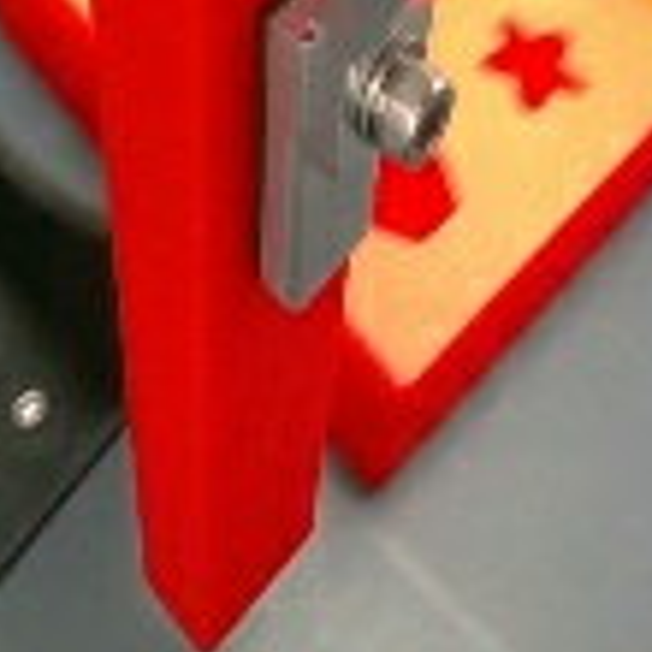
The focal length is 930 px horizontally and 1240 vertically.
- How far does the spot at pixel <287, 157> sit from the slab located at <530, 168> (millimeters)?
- roughly 197 mm
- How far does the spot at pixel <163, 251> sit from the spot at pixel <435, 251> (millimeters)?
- roughly 153 mm
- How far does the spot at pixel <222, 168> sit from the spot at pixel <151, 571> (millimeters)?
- roughly 122 mm
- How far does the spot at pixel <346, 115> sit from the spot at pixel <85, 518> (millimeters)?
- roughly 194 mm
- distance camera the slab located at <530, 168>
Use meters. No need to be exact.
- That's 0.32 m.
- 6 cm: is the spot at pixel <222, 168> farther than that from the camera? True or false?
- true
